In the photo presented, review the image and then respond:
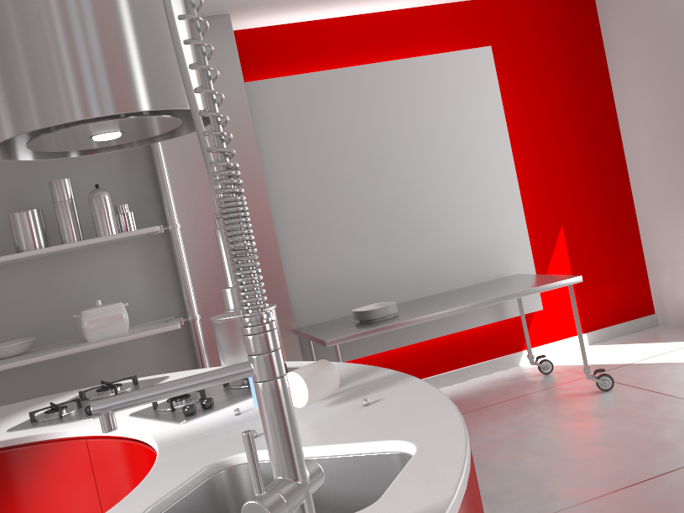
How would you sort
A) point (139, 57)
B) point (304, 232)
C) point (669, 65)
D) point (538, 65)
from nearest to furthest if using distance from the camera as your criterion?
point (139, 57) < point (304, 232) < point (669, 65) < point (538, 65)

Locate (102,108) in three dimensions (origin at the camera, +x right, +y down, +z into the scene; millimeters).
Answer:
(-595, -367, 1846)

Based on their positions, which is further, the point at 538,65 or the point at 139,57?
the point at 538,65

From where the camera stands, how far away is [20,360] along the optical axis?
11.8 ft

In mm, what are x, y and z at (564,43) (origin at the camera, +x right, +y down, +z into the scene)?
(1631, -1563, 5441)

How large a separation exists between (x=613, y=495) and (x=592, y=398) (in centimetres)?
133

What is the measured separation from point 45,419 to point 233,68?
277cm

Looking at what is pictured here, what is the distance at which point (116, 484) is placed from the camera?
6.29 feet

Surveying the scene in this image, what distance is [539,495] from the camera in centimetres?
307

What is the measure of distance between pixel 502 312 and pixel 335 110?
1724mm

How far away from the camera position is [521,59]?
17.5 ft

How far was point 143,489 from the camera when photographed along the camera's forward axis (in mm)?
1333

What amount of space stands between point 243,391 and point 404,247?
9.48 ft

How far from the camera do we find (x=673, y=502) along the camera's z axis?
109 inches

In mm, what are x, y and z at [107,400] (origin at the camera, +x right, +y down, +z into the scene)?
(-263, 162, 836)

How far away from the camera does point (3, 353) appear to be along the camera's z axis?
12.5 feet

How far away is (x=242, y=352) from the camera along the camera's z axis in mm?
1997

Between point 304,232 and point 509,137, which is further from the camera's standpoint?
point 509,137

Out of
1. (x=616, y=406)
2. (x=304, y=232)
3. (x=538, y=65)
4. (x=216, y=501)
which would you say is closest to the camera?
(x=216, y=501)

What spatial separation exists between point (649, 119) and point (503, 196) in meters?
1.27

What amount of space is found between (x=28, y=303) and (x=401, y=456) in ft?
11.1

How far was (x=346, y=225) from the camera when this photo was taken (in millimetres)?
4652

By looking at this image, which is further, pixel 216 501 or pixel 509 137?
pixel 509 137
